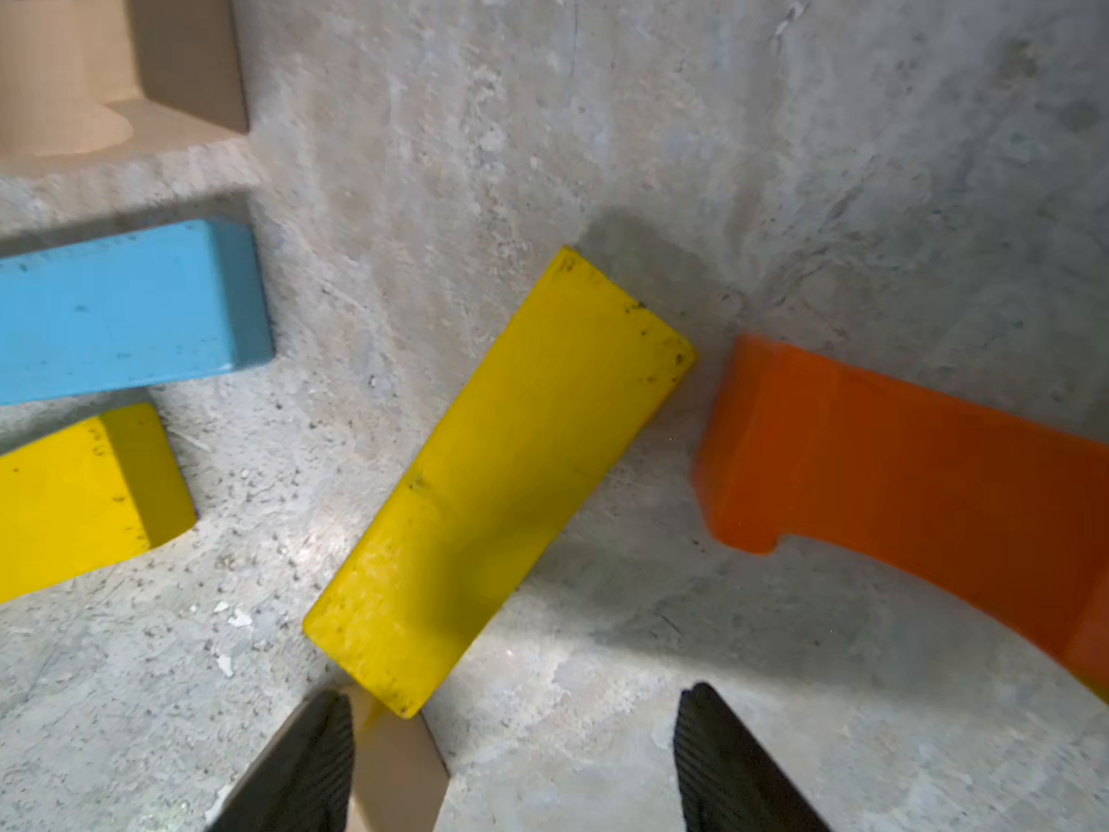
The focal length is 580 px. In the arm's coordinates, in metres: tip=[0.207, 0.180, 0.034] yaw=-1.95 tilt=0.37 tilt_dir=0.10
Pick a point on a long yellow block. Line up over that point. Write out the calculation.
Long yellow block: pixel (586, 363)
Going straight down, the gripper lands at: (524, 616)
Offset right in the picture ≈ 0.013 m
Offset up in the picture ≈ 0.055 m
Picture right, in the arm's axes = (cos(yaw), sin(yaw)) = (cos(-1.95), sin(-1.95)) = (-0.370, -0.929)
Picture up, in the arm's axes = (-sin(yaw), cos(yaw)) = (0.929, -0.370)
Move = offset right × picture right + offset up × picture up = 0.013 × (-0.370, -0.929) + 0.055 × (0.929, -0.370) = (0.046, -0.032) m
Target = tip + move = (0.207, 0.180) + (0.046, -0.032) = (0.253, 0.148) m
Length of the move = √(0.046² + (-0.032)²) = 0.056 m
Lined up before the move (within 0.02 m)? 0.056 ≥ 0.02, so no
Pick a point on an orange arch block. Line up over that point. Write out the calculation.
Orange arch block: pixel (1062, 531)
Going straight down, the gripper lands at: (524, 616)
Offset right in the picture ≈ 0.082 m
Offset up in the picture ≈ 0.034 m
Picture right, in the arm's axes = (cos(yaw), sin(yaw)) = (cos(-1.95), sin(-1.95)) = (-0.370, -0.929)
Picture up, in the arm's axes = (-sin(yaw), cos(yaw)) = (0.929, -0.370)
Move = offset right × picture right + offset up × picture up = 0.082 × (-0.370, -0.929) + 0.034 × (0.929, -0.370) = (0.001, -0.089) m
Target = tip + move = (0.207, 0.180) + (0.001, -0.089) = (0.208, 0.091) m
Length of the move = √(0.001² + (-0.089)²) = 0.089 m
Lined up before the move (within 0.02 m)? 0.089 ≥ 0.02, so no
